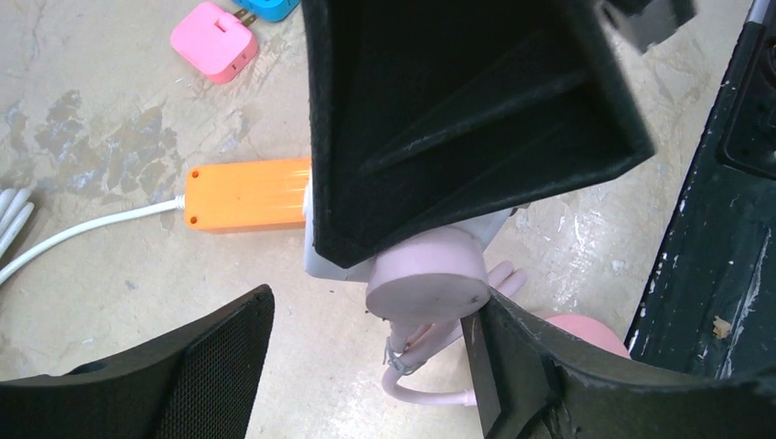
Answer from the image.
**Question:** How far would my fingertips travel in a straight line to get to the orange plastic power strip in cm? Answer in JSON.
**Answer:** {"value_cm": 18.7}

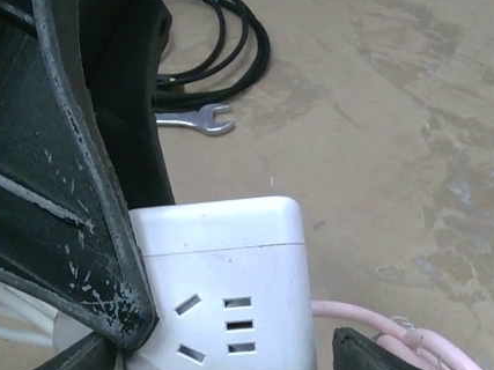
**Question:** How far would my fingertips travel in a straight line to get to the white plug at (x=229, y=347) in cm? Answer in JSON.
**Answer:** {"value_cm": 0.8}

